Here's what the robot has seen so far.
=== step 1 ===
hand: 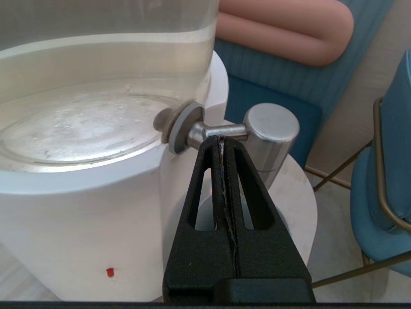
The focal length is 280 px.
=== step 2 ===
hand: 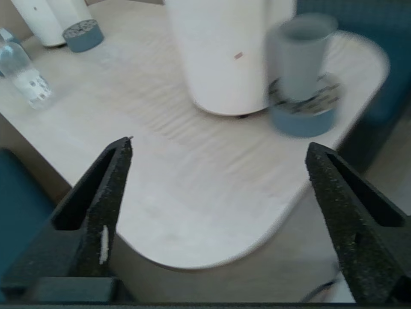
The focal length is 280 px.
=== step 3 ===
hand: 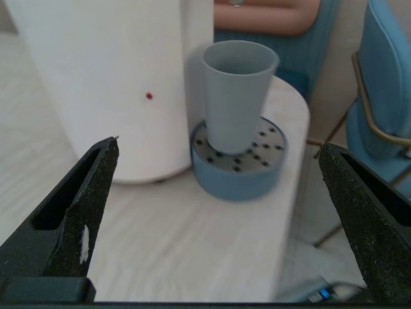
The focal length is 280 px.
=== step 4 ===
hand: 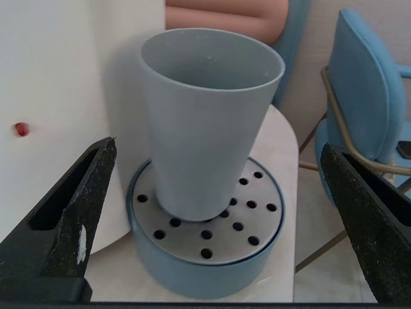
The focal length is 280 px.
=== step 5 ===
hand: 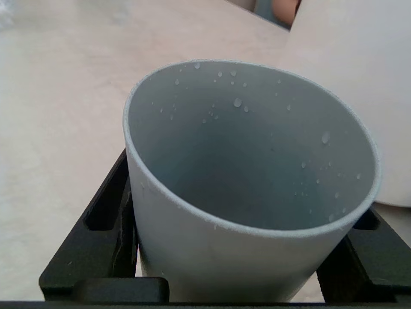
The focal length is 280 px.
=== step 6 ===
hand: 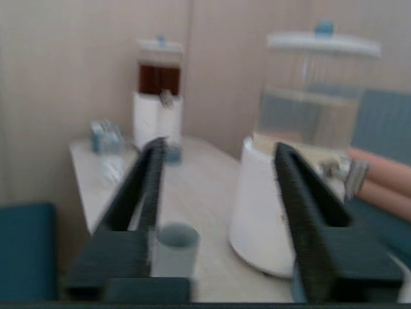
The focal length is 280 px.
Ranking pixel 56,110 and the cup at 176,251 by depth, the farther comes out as pixel 56,110.
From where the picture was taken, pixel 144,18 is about 121 cm away.
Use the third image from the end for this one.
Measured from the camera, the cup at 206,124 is 14 cm away.
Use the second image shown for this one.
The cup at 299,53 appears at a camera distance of 40 cm.
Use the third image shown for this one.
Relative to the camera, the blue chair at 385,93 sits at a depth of 66 cm.
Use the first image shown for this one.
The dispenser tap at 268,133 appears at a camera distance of 13 cm.
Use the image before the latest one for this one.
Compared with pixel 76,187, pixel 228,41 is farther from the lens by 31 cm.
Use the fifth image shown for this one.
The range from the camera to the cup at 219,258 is 6 cm.
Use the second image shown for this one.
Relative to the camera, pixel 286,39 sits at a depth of 44 cm.
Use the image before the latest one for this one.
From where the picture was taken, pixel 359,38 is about 20 cm away.
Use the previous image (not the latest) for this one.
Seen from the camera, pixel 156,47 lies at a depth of 45 cm.
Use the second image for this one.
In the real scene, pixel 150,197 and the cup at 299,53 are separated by 31 cm, point to point.
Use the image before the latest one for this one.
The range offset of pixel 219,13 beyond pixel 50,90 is 35 cm.
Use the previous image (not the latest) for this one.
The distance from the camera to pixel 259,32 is 60 cm.
